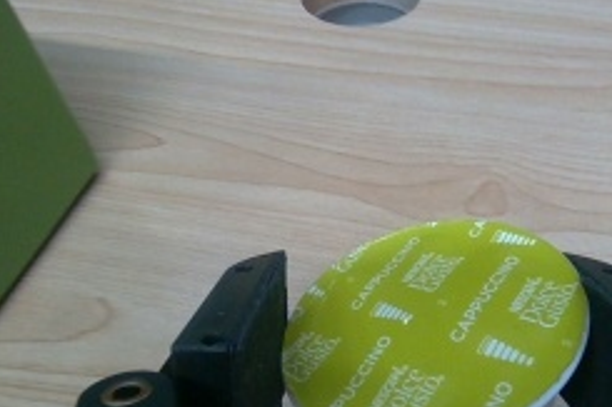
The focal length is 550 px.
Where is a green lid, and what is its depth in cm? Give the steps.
Location: (438, 328)
Edge pixels: (282, 362), (586, 312)
Apparent size = √((586 - 282)² + (362 - 312)²) = 308 px
Real size ≈ 4.8 cm
Depth = focal length × real size / apparent size = 550 × 4.8 / 308 = 8.6 cm
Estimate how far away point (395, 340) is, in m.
0.083
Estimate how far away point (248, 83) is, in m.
0.194
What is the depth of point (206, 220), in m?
0.155
